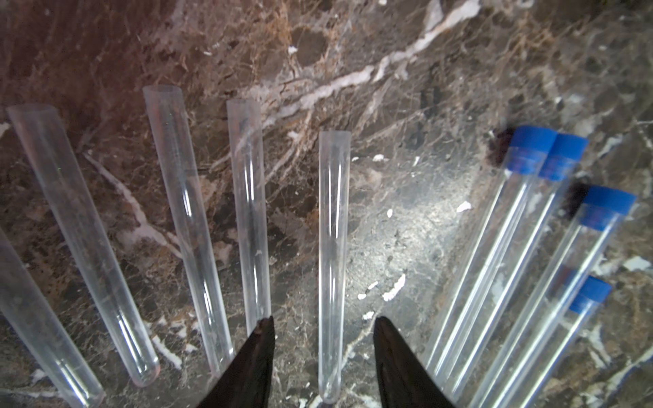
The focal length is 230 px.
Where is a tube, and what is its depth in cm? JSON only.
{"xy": [164, 98], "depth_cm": 11.2}
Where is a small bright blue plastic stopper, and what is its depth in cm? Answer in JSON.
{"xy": [565, 153], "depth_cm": 10.6}
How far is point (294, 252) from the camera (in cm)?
13.0
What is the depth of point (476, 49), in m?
0.110
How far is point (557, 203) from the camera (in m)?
0.126
